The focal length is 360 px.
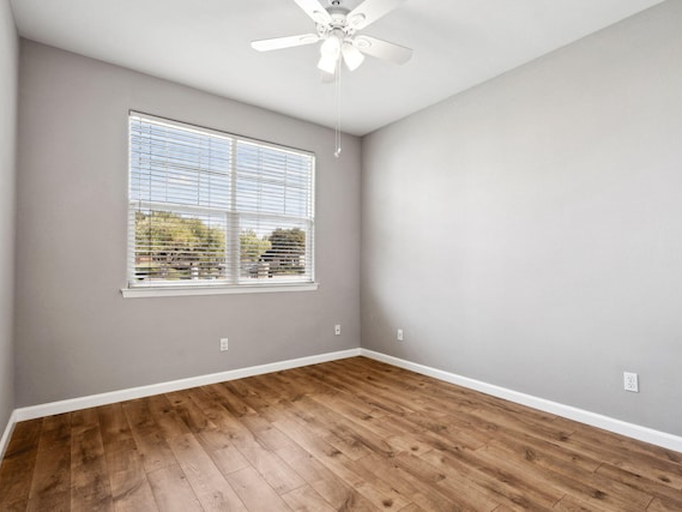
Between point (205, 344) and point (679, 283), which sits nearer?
point (679, 283)

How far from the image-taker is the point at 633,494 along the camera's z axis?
1.73m

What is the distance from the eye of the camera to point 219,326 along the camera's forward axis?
351 centimetres

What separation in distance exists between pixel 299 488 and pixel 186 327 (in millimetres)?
1972

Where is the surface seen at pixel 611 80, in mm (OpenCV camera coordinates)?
(1854, -1195, 2420)

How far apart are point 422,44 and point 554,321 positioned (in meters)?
2.31

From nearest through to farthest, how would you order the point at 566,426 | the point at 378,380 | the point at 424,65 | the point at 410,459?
1. the point at 410,459
2. the point at 566,426
3. the point at 424,65
4. the point at 378,380

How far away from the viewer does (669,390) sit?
2.17 meters

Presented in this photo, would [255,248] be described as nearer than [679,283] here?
No

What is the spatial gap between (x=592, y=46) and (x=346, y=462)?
321cm

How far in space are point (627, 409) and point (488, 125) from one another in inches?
94.8

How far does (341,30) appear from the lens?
2185 millimetres

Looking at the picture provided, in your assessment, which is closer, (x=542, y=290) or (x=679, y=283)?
(x=679, y=283)

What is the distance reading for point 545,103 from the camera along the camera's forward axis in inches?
110

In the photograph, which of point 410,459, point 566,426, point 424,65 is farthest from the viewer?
point 424,65

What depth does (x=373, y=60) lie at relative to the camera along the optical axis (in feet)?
9.55

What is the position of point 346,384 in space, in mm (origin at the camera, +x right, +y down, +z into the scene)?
(61, 1215, 3429)

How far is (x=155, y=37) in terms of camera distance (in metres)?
2.67

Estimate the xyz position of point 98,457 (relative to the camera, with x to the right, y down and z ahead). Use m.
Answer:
(-1.41, 1.17, 2.16)

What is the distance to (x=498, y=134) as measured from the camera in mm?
3123

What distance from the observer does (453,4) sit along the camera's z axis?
2.26m

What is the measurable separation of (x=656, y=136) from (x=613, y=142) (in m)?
0.23

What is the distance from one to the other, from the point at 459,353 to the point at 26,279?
352 centimetres
